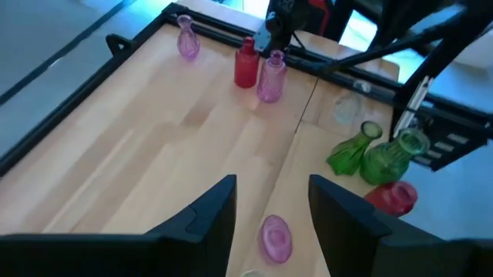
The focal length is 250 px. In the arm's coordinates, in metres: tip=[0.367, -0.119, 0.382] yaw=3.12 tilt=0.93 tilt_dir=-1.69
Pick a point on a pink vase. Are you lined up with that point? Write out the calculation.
Pink vase: pixel (276, 238)
Going straight down, the gripper lands at: (228, 272)
Error right in the image ≈ 0.062 m
Error up in the image ≈ 0.032 m
Image right, in the arm's axes = (cos(yaw), sin(yaw)) = (cos(3.12), sin(3.12)) = (-1.000, 0.022)
Image up, in the arm's axes = (-sin(yaw), cos(yaw)) = (-0.022, -1.000)
Move = error right × image right + error up × image up = 0.062 × (-1.000, 0.022) + 0.032 × (-0.022, -1.000) = (-0.063, -0.031) m
Target = tip + move = (0.367, -0.119) + (-0.063, -0.031) = (0.304, -0.150) m
Length of the move = √((-0.063)² + (-0.031)²) = 0.070 m
Lined up (within 0.02 m)? 0.070 ≥ 0.02, so no
